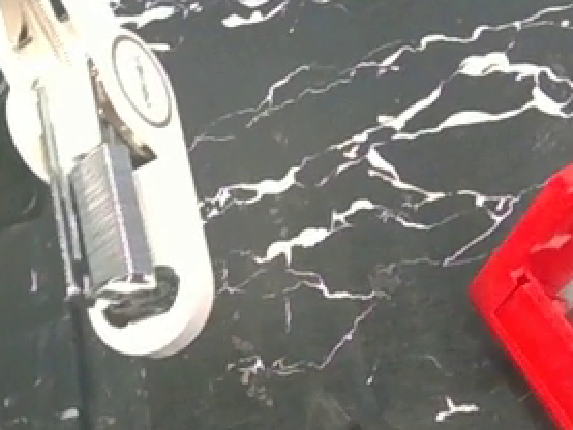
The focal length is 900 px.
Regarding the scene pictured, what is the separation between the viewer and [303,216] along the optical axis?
0.424 metres

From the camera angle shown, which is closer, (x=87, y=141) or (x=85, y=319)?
(x=87, y=141)

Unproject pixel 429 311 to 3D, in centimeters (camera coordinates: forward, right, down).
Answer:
(38.7, 5.8, 4.1)

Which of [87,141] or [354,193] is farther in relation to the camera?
[354,193]

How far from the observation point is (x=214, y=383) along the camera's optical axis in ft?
1.311

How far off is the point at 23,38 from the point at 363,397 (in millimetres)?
239

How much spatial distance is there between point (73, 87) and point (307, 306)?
0.239 metres

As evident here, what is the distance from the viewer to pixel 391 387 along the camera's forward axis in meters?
0.377

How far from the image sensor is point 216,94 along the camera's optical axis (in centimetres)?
47.0

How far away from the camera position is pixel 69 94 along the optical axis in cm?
17.9

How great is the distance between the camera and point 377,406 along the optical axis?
0.375 m

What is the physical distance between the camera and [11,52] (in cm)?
18.5

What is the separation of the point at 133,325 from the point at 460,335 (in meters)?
0.231

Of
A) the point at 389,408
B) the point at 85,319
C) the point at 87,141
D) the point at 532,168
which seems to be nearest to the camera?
the point at 87,141

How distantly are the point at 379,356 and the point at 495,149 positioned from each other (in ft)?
0.343

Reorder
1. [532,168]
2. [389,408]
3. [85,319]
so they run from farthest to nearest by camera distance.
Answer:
[85,319]
[532,168]
[389,408]

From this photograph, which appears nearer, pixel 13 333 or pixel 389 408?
pixel 389 408

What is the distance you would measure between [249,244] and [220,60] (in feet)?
0.362

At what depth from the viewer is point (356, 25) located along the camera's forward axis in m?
0.461

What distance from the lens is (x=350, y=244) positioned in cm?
41.0

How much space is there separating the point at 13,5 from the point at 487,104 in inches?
10.93

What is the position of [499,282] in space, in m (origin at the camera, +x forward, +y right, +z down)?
(0.339, 0.075, 0.025)

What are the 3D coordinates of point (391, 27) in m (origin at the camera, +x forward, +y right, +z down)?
(0.454, 0.049, -0.090)
